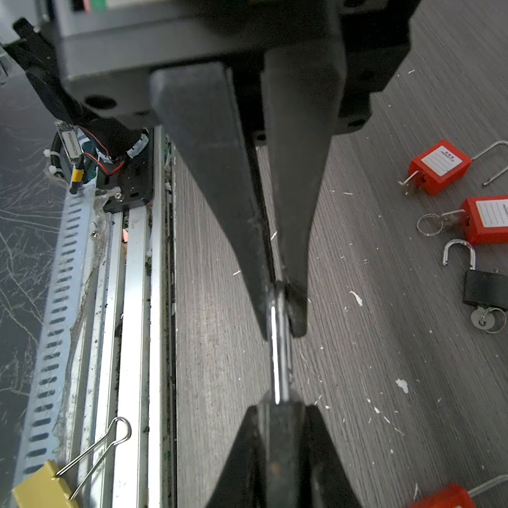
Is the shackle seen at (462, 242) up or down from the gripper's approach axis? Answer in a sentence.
In the tool frame, the vertical direction toward the shackle seen at (462, 242) is down.
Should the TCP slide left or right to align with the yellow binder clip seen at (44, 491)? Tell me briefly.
My answer: left.
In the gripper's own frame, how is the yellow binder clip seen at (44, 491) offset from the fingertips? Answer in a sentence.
Move the gripper 17.9 centimetres to the left, 16.1 centimetres down and 5.8 centimetres forward.
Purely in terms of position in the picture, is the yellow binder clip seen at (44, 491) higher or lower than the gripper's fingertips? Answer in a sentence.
The yellow binder clip seen at (44, 491) is lower in the picture.
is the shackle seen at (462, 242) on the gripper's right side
yes
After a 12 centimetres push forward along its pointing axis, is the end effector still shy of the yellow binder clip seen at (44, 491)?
no
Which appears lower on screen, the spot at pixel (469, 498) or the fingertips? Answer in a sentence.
In the photo, the spot at pixel (469, 498) appears lower than the fingertips.
